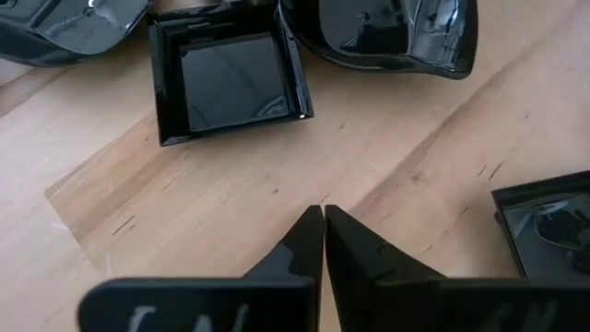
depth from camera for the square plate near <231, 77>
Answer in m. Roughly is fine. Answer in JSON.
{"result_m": 0.14}
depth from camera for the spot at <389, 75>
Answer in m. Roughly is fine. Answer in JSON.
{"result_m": 0.14}
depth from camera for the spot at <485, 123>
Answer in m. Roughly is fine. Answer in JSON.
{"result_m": 0.14}
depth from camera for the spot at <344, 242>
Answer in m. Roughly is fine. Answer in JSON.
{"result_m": 0.08}
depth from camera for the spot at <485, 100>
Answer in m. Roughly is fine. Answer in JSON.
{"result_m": 0.14}
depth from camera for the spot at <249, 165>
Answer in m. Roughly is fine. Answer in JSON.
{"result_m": 0.13}
